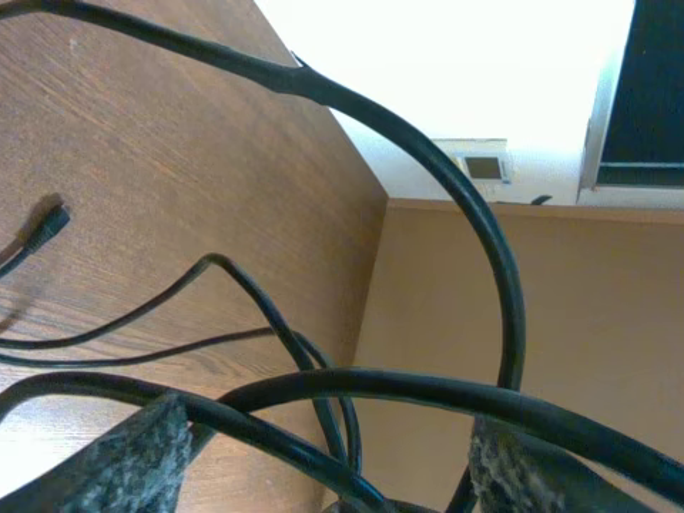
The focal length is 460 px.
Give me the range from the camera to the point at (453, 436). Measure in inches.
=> about 32.4 in
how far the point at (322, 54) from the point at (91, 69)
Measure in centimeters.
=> about 32.0 cm
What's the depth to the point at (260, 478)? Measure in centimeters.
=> about 65.7 cm
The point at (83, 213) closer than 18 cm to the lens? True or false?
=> false
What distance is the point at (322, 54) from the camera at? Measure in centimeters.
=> about 61.0 cm
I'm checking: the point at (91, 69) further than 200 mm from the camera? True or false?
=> true
